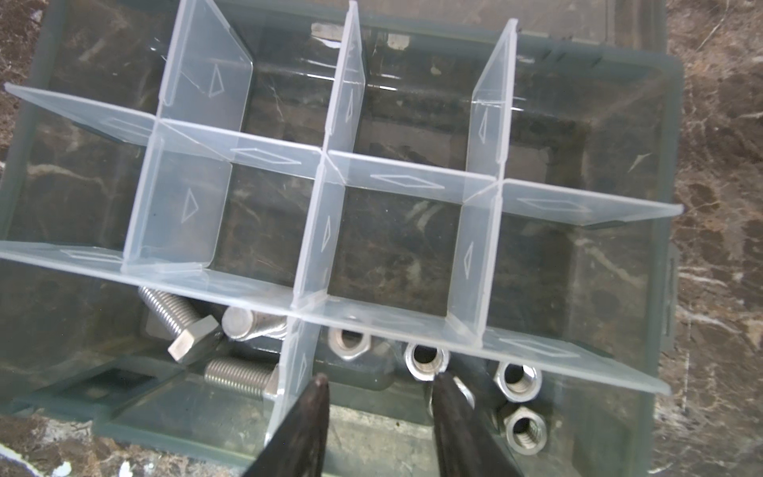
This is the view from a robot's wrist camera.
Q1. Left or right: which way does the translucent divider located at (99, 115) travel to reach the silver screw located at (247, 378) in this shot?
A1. right

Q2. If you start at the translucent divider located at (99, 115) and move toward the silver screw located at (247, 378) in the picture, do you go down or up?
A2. down

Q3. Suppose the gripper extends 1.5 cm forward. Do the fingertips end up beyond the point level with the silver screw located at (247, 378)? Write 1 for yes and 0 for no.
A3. 0

